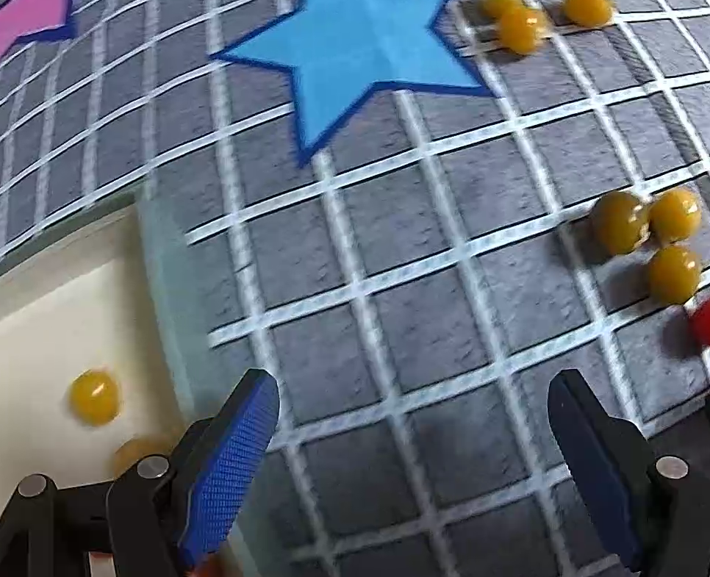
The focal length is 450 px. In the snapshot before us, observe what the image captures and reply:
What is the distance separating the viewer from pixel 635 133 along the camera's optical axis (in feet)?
0.50

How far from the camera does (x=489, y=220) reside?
0.16 metres

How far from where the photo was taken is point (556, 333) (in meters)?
0.14

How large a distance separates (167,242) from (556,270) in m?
0.14

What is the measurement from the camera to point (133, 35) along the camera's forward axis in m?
0.21

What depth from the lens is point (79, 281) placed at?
183 mm

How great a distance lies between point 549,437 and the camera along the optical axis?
0.14 meters

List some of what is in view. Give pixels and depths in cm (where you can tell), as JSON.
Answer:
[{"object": "grey checked cloth", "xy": [409, 210], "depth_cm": 16.4}, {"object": "blue star", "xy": [361, 45], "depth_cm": 18.4}, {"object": "white tray", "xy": [4, 342]}]

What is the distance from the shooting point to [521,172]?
0.16 meters

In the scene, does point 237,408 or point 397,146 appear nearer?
point 237,408

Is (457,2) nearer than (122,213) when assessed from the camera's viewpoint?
No

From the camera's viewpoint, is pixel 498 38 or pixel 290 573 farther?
pixel 498 38

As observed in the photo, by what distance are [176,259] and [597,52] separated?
200 millimetres

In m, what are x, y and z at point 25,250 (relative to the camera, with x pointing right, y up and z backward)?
(-0.142, 0.013, -0.156)

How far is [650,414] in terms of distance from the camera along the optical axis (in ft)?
0.43

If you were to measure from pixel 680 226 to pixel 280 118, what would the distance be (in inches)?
6.54

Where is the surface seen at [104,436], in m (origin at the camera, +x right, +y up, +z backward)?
(-0.107, -0.063, -0.163)

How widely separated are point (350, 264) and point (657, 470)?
0.12 meters
